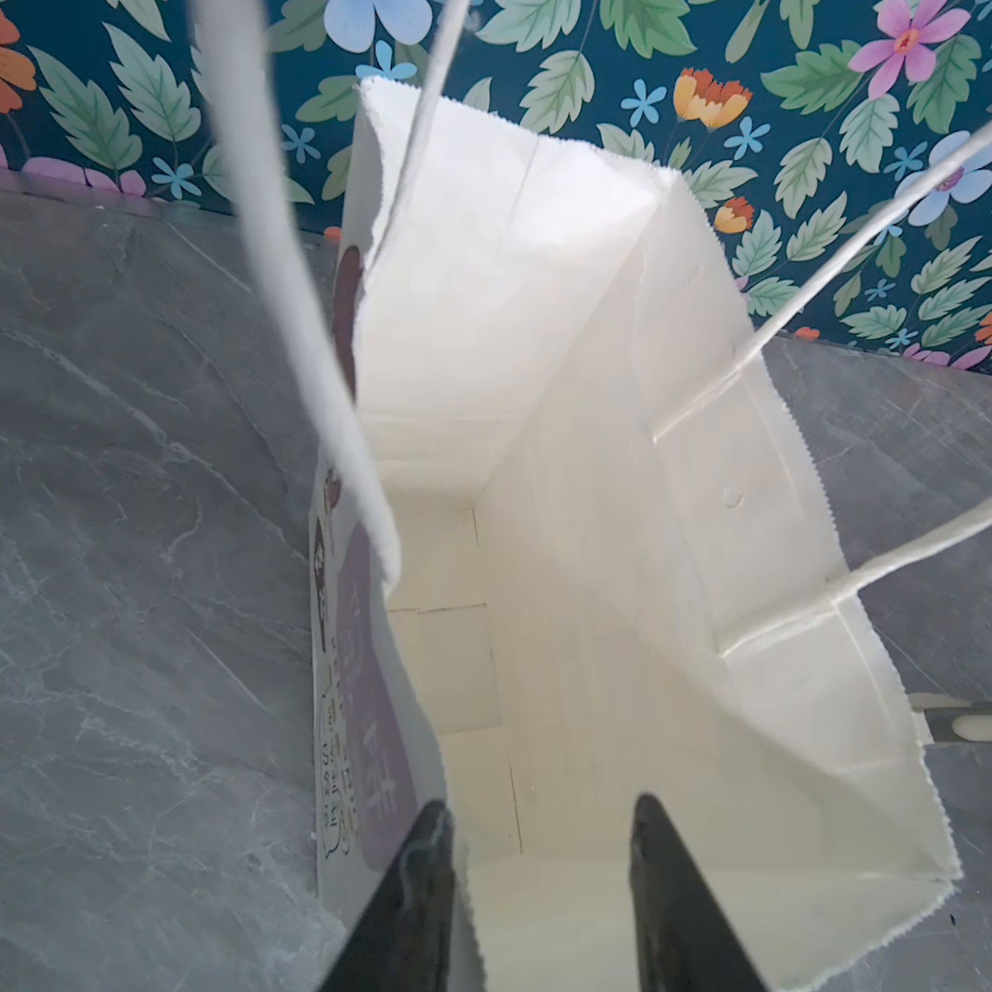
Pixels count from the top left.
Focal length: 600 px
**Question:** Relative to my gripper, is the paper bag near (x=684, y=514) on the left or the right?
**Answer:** right

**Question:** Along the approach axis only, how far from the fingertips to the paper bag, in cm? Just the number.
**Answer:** 13.0

